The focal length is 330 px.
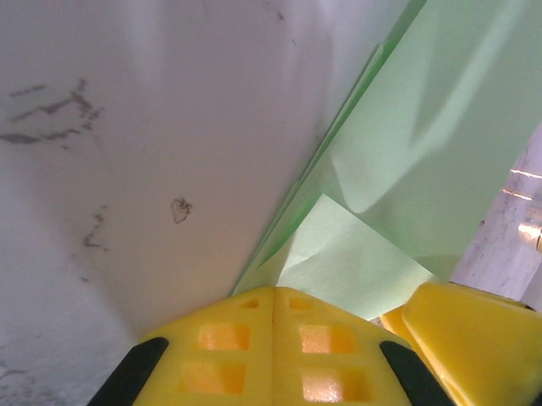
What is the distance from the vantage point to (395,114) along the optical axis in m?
0.094

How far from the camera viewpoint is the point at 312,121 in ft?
0.254

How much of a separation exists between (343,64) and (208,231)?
0.049 meters

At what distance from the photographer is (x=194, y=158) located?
62mm

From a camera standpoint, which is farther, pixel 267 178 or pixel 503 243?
pixel 503 243

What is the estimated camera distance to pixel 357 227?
10.1cm

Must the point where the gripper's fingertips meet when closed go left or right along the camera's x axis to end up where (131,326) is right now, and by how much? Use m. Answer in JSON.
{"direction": "left", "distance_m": 0.029}

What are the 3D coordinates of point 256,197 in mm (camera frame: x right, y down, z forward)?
(-3, -1, 75)

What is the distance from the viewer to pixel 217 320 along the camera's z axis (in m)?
0.071

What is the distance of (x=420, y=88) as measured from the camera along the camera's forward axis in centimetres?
9.6

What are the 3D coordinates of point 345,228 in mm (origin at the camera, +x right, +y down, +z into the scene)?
(22, 8, 98)

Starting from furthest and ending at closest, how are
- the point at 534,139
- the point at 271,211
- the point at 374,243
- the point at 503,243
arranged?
the point at 503,243, the point at 534,139, the point at 374,243, the point at 271,211

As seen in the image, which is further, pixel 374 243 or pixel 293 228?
pixel 374 243

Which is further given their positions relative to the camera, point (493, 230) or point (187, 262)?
point (493, 230)

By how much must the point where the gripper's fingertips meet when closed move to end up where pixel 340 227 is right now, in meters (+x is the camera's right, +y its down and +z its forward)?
(0.020, -0.022, 0.001)

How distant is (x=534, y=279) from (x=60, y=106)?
2.120 ft

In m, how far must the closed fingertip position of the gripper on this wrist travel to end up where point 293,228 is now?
0.025

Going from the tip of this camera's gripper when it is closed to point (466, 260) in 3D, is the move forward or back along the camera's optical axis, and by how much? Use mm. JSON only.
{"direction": "forward", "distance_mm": 117}

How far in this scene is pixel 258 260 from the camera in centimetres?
8.4

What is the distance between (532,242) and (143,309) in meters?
0.442

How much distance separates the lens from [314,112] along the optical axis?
77mm

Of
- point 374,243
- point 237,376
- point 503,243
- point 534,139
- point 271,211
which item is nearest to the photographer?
point 237,376

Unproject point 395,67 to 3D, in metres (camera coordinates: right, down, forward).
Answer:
(0.034, -0.036, 0.089)

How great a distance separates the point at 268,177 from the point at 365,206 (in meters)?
0.038

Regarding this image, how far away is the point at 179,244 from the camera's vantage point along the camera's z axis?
67 mm

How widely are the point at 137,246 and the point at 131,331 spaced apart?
2.0cm
